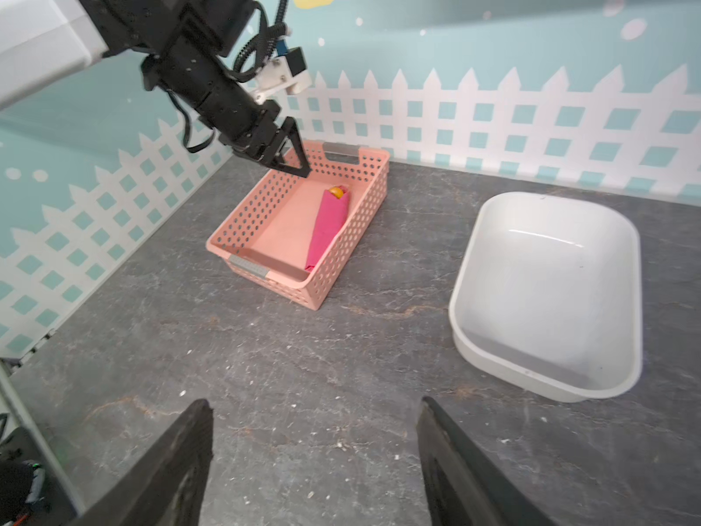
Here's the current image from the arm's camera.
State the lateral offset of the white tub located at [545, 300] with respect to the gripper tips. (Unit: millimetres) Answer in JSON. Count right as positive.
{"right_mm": 304}

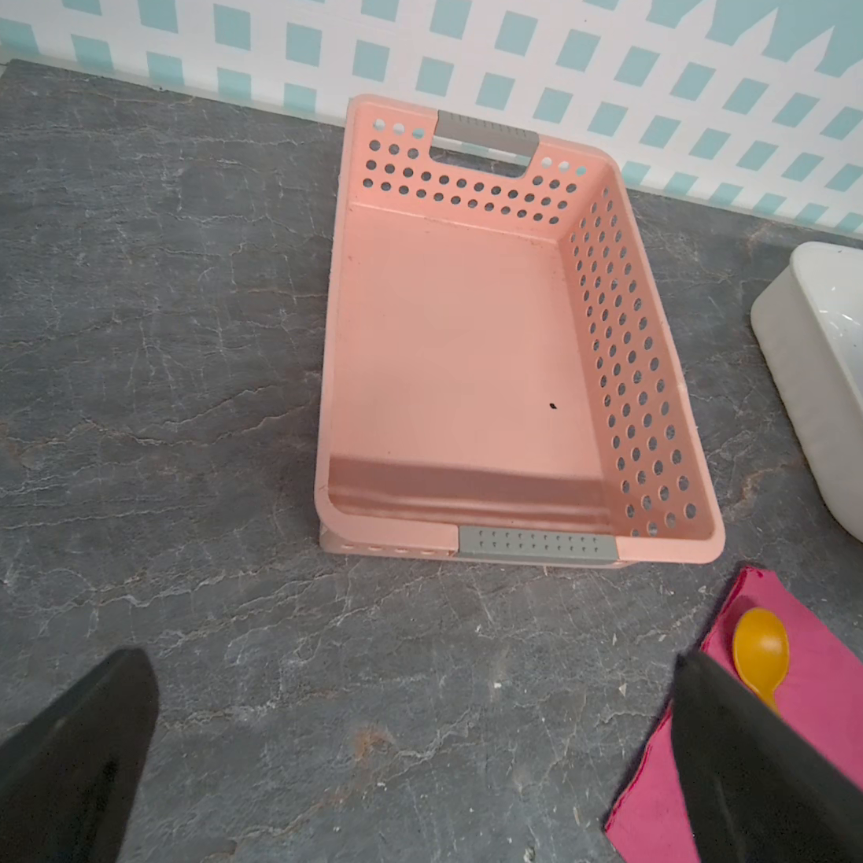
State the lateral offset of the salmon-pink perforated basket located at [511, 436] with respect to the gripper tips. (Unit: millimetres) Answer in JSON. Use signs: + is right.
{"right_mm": 75}

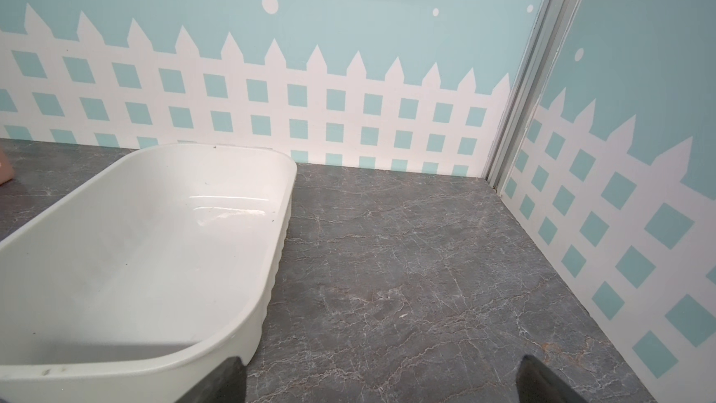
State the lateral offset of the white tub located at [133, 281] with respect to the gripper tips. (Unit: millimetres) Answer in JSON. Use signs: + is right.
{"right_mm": -209}

